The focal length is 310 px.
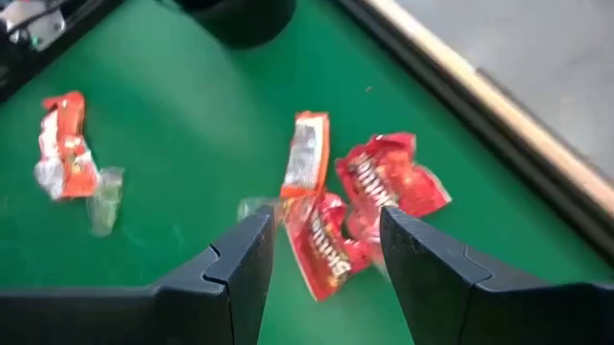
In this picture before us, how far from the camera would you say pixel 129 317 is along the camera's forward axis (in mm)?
35

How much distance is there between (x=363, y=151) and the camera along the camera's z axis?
26.8 cm

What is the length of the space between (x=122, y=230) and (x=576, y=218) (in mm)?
406

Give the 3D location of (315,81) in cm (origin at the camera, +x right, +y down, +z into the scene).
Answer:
(1.0, -8.9, 31.3)

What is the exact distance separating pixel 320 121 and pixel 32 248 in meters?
0.370

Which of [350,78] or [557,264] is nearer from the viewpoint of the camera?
[557,264]

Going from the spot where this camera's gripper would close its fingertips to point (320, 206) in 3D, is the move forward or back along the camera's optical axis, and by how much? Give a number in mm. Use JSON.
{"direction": "forward", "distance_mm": 149}

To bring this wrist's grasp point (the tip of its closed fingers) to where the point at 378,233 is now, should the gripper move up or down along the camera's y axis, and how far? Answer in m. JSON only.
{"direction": "down", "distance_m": 0.031}

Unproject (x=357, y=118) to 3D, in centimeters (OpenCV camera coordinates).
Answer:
(4.8, -4.9, 28.9)

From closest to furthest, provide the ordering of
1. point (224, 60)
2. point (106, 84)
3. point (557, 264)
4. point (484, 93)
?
point (557, 264) < point (484, 93) < point (224, 60) < point (106, 84)

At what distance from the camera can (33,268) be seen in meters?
0.353

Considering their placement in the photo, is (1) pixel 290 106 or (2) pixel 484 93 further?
(1) pixel 290 106

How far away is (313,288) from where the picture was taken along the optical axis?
25.7 centimetres

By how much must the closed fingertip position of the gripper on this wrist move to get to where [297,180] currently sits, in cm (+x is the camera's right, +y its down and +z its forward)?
(-1.7, -1.0, 16.0)

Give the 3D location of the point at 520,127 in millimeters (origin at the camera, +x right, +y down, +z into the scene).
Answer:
(166, -33, 238)

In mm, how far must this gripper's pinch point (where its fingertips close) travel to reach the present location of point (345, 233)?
149

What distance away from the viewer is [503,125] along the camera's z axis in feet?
0.801

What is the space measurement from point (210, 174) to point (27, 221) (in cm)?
25.4

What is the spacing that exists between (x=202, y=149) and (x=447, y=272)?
30.1 centimetres

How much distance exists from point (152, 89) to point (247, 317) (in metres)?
0.371

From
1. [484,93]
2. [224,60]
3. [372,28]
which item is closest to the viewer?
[484,93]

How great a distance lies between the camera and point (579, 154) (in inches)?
8.91

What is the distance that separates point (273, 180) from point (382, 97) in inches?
5.02

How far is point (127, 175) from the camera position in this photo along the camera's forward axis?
13.75 inches

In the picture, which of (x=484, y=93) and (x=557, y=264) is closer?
(x=557, y=264)

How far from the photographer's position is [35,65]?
436 mm

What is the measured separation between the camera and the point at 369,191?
259 mm
